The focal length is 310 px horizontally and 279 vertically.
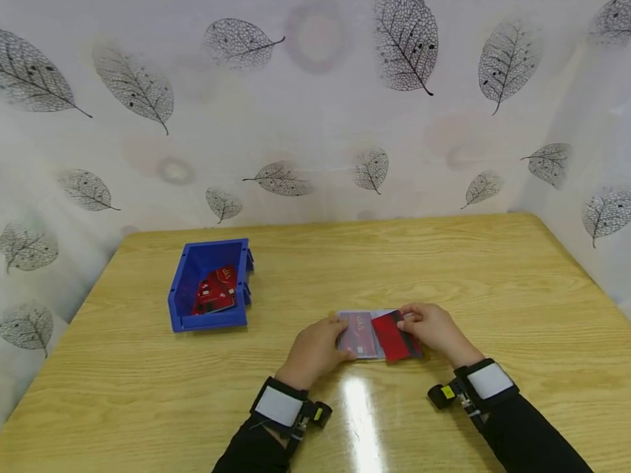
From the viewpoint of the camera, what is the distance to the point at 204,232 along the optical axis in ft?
2.47

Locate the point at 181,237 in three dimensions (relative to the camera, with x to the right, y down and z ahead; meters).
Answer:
(-0.314, 0.003, 0.745)

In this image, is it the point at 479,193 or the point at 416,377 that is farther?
the point at 479,193

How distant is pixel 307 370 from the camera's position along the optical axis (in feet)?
1.34

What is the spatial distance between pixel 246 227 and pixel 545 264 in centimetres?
65.6

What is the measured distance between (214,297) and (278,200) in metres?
0.26

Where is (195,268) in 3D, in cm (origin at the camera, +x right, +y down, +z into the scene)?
(-23.9, 7.1, 63.3)

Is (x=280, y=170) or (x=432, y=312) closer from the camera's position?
(x=432, y=312)

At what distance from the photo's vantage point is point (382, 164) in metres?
0.62

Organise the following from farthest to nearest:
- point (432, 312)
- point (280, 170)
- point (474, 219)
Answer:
point (474, 219) → point (280, 170) → point (432, 312)

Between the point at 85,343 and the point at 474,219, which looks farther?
the point at 474,219

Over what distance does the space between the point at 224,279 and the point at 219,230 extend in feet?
0.57

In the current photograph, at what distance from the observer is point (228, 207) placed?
708 millimetres

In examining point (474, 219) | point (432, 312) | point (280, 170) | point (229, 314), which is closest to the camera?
point (432, 312)

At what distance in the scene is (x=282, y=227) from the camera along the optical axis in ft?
2.42

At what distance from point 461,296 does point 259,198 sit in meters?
0.47

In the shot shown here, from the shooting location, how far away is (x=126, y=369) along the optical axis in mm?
514

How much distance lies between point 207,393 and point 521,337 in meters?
0.52

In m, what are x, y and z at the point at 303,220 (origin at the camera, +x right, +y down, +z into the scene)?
(-0.028, -0.043, 0.750)

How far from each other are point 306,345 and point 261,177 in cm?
37.8

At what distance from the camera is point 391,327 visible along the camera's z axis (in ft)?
1.69

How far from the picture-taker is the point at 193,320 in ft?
1.75

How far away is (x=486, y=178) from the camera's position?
0.65m
